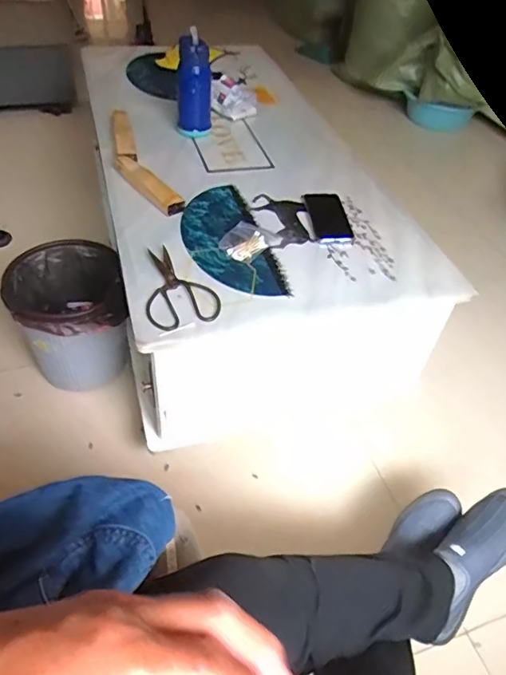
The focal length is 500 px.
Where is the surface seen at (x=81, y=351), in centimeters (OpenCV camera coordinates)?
(-37.8, 3.1, 110.4)

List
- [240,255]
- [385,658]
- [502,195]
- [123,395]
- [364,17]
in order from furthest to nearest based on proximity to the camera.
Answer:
1. [364,17]
2. [502,195]
3. [123,395]
4. [240,255]
5. [385,658]

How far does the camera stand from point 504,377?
4.378ft

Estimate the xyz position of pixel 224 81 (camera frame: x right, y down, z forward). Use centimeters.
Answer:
(-7.4, -67.0, 131.4)

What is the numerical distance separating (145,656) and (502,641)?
92.1 centimetres

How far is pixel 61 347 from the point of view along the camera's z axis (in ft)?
3.52

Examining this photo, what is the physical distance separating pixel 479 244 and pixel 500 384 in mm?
584

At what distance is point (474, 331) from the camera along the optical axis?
55.21 inches

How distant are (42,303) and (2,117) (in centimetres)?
126.0

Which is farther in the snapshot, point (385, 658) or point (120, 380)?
point (120, 380)

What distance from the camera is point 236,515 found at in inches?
39.08

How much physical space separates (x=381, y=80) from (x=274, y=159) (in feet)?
5.12

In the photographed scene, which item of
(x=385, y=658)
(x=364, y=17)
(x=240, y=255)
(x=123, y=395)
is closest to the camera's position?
(x=385, y=658)

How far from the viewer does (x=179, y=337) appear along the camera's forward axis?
0.77 metres

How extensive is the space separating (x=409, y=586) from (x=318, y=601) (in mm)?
205

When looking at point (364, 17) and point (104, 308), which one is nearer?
point (104, 308)

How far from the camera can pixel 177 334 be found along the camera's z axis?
0.76 meters

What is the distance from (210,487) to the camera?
1.06m

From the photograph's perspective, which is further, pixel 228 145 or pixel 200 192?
pixel 228 145

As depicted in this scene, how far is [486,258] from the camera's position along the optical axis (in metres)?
1.65

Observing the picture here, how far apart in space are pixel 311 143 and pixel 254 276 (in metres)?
0.48

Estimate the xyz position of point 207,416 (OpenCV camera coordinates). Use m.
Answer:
(-0.087, 0.150, 0.947)

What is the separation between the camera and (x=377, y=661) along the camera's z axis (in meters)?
0.61
